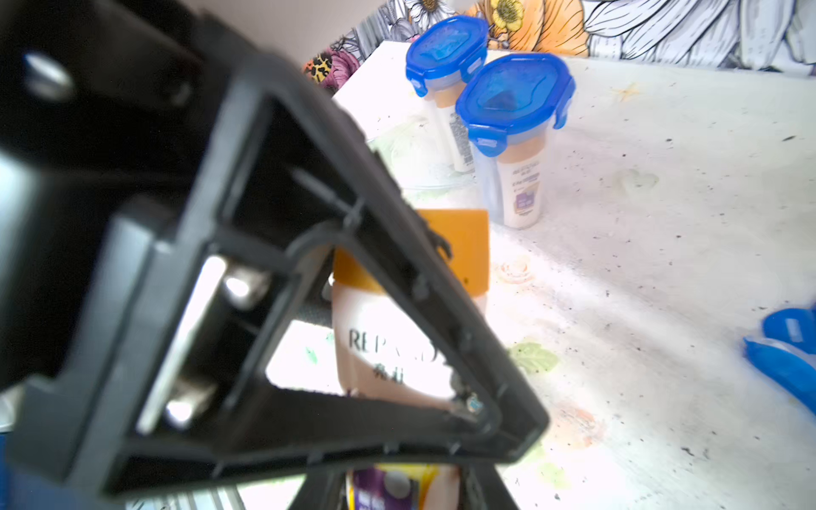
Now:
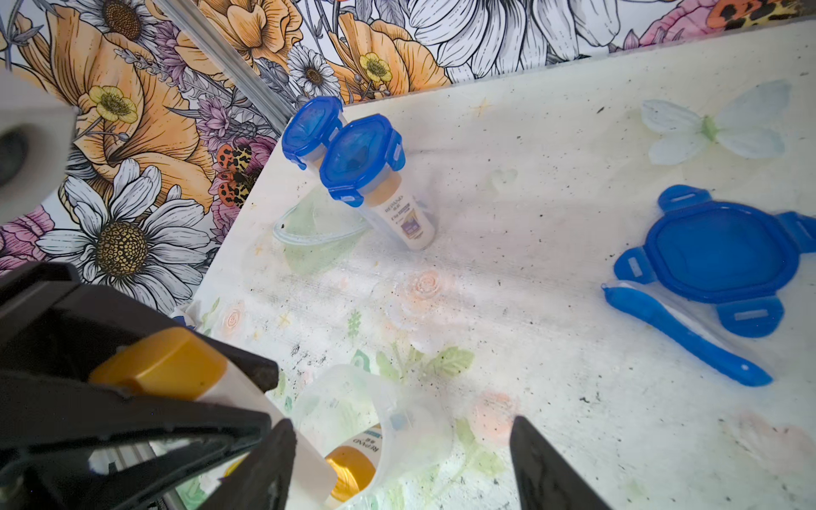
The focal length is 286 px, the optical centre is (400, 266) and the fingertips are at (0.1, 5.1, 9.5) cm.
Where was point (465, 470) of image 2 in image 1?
[523, 473]
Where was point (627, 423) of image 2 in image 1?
[738, 493]
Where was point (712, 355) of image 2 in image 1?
out of view
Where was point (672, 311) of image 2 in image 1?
out of view
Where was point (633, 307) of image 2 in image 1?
[784, 375]
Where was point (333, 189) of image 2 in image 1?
[473, 126]
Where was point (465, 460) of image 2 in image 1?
[524, 462]
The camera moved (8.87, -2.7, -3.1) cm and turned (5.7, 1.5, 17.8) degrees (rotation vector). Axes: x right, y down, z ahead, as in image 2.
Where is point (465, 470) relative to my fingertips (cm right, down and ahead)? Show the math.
Same point in image 1: (523, 473)
Lens distortion: small
Without the rotation = (523, 473) rotated by (-5.7, -1.5, -17.8) degrees = (588, 465)
Shift in x = 588 - 465 = 123 px
Pixels from centre = 588 - 400 = 188 px
Depth = (focal length × move right - pixels from centre × move ahead) / shift = (286 × 8.87 - 188 × (-3.1)) / 123 = (2536.82 - (-582.8)) / 123 = 3119.62 / 123 = 25.4 cm
Right of the camera ≈ 5.8 cm
Down from the camera ≈ 16.9 cm
From the fingertips = (right, down, depth) - fingertips = (5.8, 16.9, 25.4) - (0.1, 5.1, 9.5) = (5.7, 11.8, 15.9) cm
Would closing now pinch that exact spot? no
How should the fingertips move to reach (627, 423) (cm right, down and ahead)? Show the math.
Same point in image 1: (738, 493)
Lens distortion: small
Without the rotation = (738, 493) rotated by (-5.7, -1.5, -17.8) degrees = (801, 412)
Shift in x = 801 - 627 = 174 px
Pixels from centre = 801 - 400 = 401 px
Depth = (focal length × move right - pixels from centre × move ahead) / shift = (286 × 8.87 - 401 × (-3.1)) / 174 = (2536.82 - (-1243.1)) / 174 = 3779.92 / 174 = 21.7 cm
Right of the camera ≈ 17.3 cm
Down from the camera ≈ 11.1 cm
From the fingertips = (right, down, depth) - fingertips = (17.3, 11.1, 21.7) - (0.1, 5.1, 9.5) = (17.2, 6.0, 12.2) cm
Would closing now pinch that exact spot? no
